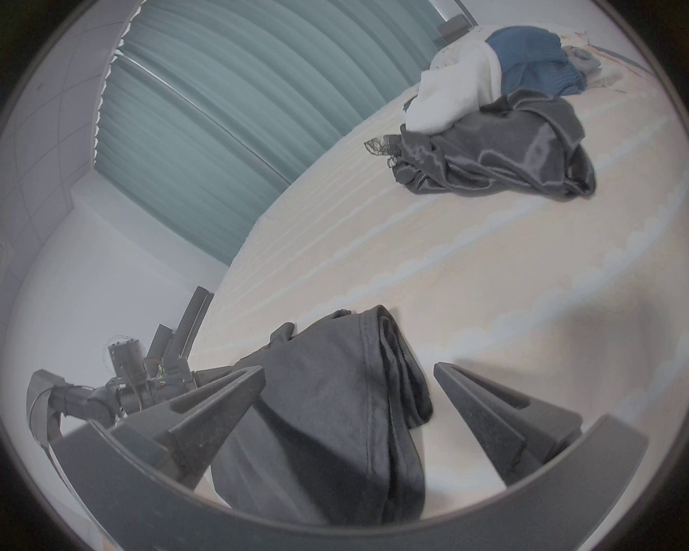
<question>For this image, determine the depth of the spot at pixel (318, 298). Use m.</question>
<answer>0.232 m</answer>
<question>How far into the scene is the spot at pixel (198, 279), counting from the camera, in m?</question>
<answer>2.004 m</answer>
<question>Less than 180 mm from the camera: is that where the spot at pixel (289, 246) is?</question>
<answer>no</answer>
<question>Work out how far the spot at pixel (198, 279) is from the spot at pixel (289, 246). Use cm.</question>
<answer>234.3 cm</answer>
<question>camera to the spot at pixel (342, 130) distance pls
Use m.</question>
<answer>1.140 m</answer>
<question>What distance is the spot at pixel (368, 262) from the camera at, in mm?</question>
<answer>204 mm</answer>
